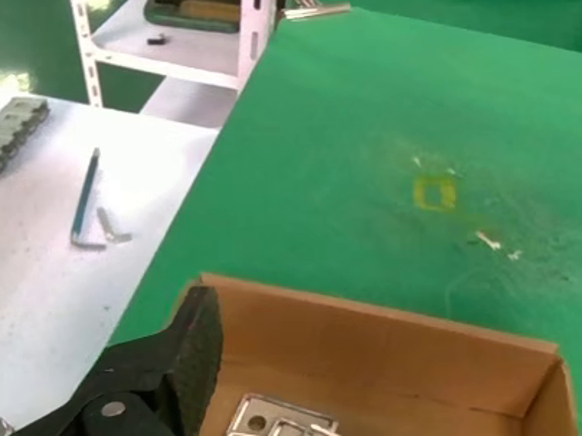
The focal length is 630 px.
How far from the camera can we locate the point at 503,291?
0.372 m

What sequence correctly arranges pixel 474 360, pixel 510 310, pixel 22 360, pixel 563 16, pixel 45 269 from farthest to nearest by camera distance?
pixel 563 16 → pixel 45 269 → pixel 22 360 → pixel 510 310 → pixel 474 360

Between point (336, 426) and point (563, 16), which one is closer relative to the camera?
point (336, 426)

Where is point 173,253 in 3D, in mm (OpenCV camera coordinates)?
(-68, 22, 382)

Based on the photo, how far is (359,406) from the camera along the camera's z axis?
0.303 metres

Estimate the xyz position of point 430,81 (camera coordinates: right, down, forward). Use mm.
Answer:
(125, -122, 560)

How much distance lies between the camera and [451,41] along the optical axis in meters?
0.624

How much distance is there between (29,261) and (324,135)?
10.17 inches

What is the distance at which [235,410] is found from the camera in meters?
0.303

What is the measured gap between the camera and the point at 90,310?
49.1 cm

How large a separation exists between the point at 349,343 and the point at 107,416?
0.199m

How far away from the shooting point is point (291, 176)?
443 millimetres

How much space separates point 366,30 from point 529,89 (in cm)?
16.9

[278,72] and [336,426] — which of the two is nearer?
[336,426]

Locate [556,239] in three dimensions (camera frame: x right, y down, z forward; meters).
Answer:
(0.182, 0.014, 0.413)

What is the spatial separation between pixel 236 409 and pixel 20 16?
2232 millimetres

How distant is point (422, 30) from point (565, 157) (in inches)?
8.72

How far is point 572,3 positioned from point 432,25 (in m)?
0.592

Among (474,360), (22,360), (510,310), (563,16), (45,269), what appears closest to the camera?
(474,360)

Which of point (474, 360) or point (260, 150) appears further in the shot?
point (260, 150)

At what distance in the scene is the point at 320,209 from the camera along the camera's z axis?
418mm

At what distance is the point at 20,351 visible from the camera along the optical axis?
460 millimetres

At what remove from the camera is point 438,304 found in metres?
0.361
